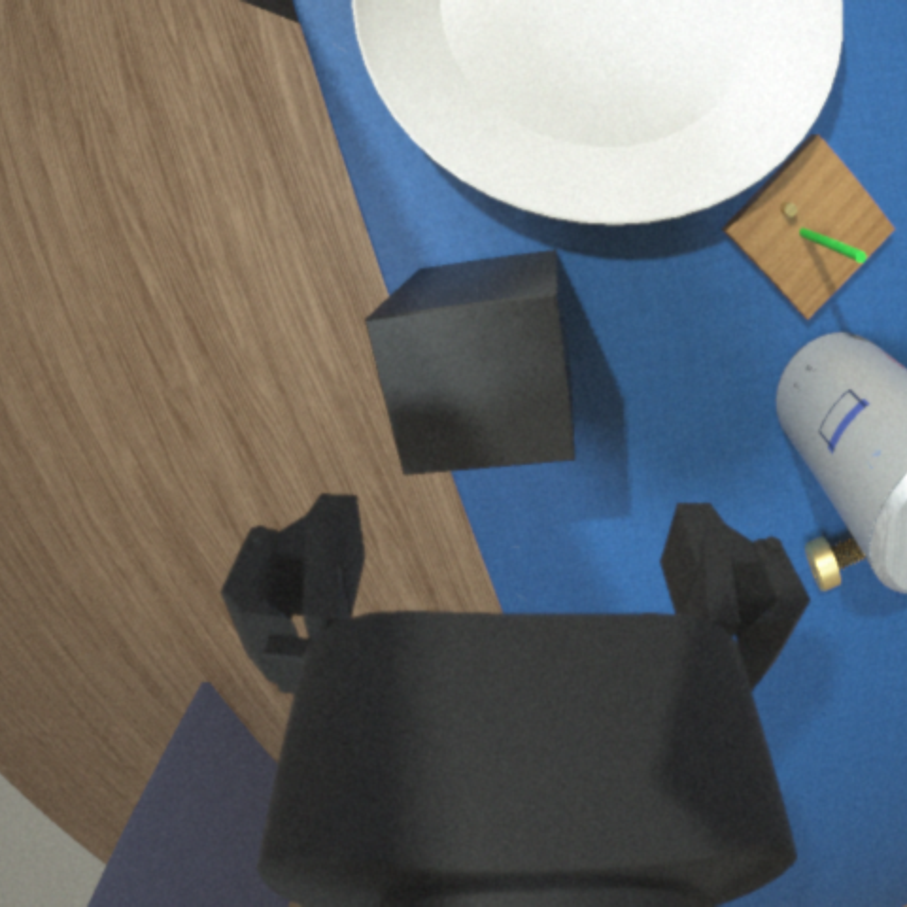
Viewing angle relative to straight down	30 deg
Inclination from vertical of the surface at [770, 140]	48 deg
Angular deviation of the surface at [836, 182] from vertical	90 deg
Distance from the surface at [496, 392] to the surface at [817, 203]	16.9 centimeters
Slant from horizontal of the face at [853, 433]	90 deg
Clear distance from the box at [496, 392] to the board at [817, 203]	7.6 centimeters
